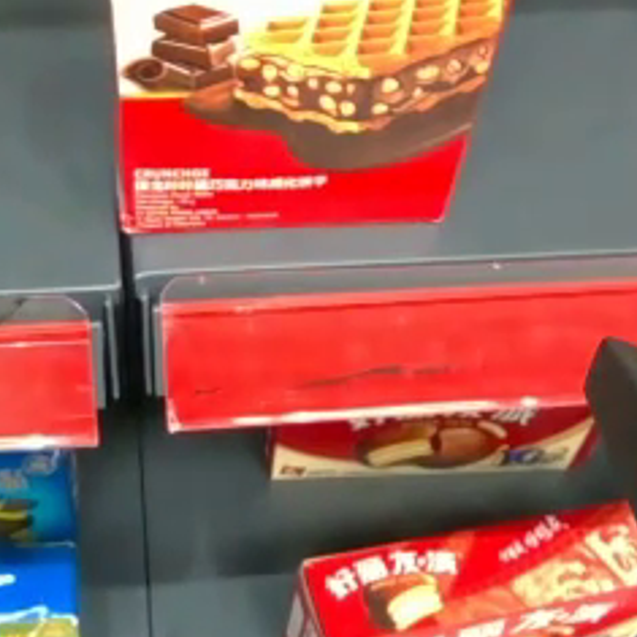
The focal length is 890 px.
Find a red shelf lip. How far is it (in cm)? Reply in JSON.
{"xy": [277, 359], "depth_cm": 25.7}
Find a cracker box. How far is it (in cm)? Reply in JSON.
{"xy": [307, 12], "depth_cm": 20.6}
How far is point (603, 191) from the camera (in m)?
0.27
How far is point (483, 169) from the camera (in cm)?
27.9
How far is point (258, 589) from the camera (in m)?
0.63
